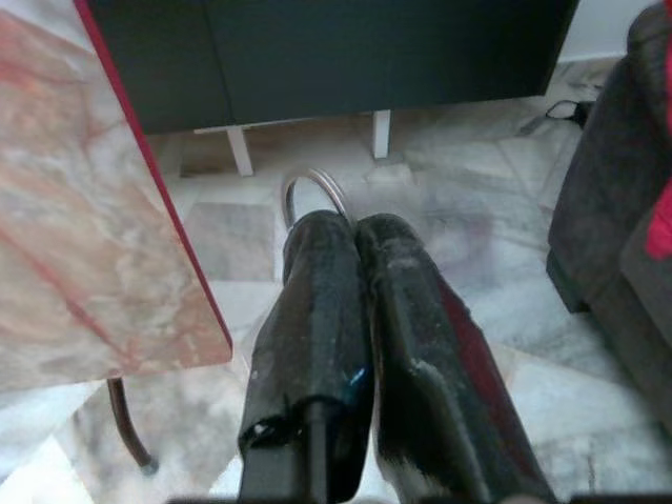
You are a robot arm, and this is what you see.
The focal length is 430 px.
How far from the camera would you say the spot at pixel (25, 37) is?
28 centimeters

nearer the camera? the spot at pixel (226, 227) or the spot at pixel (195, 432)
The spot at pixel (195, 432)

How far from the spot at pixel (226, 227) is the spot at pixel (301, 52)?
45 centimeters

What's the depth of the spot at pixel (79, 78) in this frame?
30 centimeters

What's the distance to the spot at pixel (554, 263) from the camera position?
90 centimeters

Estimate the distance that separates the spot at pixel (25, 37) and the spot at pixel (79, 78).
4 centimeters

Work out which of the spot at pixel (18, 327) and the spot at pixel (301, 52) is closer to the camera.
The spot at pixel (18, 327)

